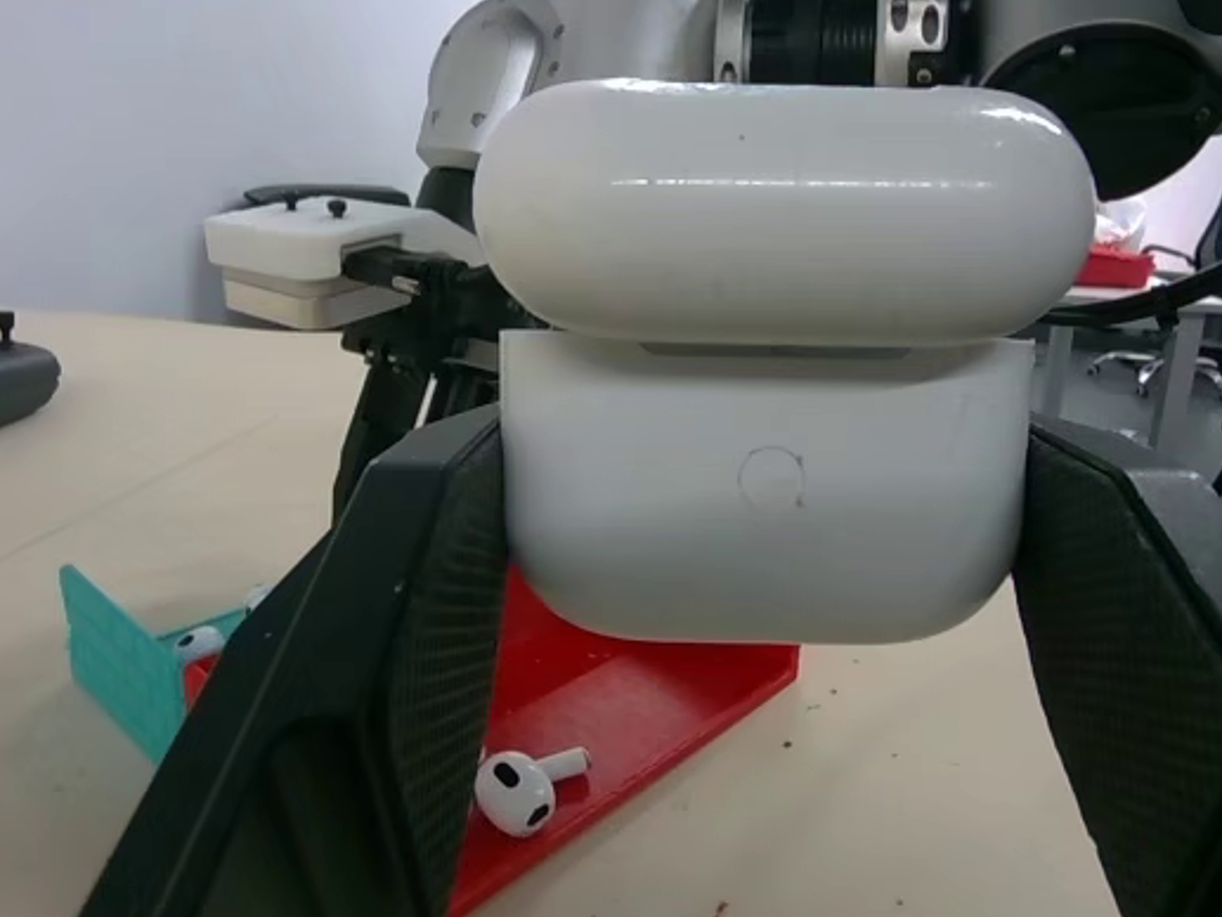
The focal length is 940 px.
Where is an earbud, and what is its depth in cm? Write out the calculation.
Pixel: (514, 795)
Edge pixels: (531, 757), (536, 833)
Size in pixels = √((536 − 531)² + (833 − 757)²) = 76 px
True size ≈ 1.6 cm
Depth = focal length × true size ÷ size in pixels = 940 × 1.6 ÷ 76 = 19.8 cm
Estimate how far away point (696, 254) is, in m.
0.07
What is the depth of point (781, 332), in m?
0.08
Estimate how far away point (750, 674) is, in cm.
27.6
